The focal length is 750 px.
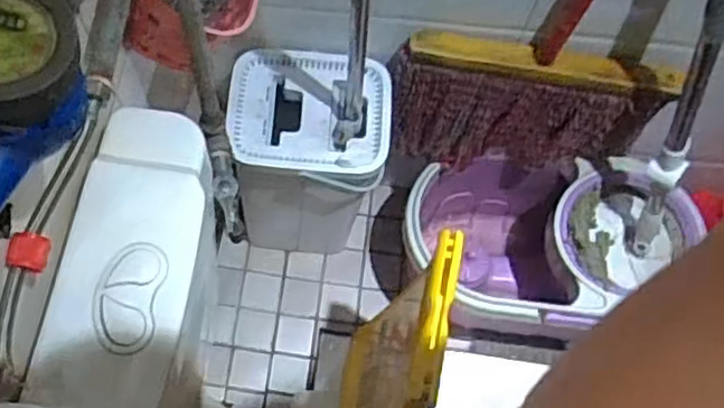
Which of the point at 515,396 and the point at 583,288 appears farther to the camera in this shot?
the point at 515,396

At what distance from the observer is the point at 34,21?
0.386m

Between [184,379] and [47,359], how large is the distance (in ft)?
2.579

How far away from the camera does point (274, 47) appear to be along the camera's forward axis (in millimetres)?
1078

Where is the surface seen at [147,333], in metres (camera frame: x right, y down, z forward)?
(-0.173, 0.104, 0.586)

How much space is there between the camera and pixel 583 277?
118.5 centimetres

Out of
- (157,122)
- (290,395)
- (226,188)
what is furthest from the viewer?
(290,395)

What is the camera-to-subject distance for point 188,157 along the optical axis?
26.42 inches

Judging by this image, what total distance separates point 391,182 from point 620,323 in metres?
1.165

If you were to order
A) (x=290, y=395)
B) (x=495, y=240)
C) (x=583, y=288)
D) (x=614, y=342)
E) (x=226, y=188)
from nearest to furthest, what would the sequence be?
(x=614, y=342), (x=226, y=188), (x=583, y=288), (x=290, y=395), (x=495, y=240)

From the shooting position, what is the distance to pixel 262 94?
1073 millimetres

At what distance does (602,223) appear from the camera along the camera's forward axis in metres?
1.214

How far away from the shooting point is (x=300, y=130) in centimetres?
105.4

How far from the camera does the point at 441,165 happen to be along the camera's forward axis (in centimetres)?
124.8

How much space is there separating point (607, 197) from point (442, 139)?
0.275 m

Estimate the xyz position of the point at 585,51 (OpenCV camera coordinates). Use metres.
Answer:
(0.285, -0.196, 1.001)

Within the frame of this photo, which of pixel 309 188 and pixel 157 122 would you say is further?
pixel 309 188

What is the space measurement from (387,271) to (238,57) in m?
0.583

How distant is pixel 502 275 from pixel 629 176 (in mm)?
312

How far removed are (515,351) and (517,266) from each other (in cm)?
16.0

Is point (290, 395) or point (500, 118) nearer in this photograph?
point (500, 118)

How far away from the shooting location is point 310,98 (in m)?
1.067

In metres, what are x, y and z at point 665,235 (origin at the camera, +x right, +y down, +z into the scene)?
(0.477, 0.051, 1.243)
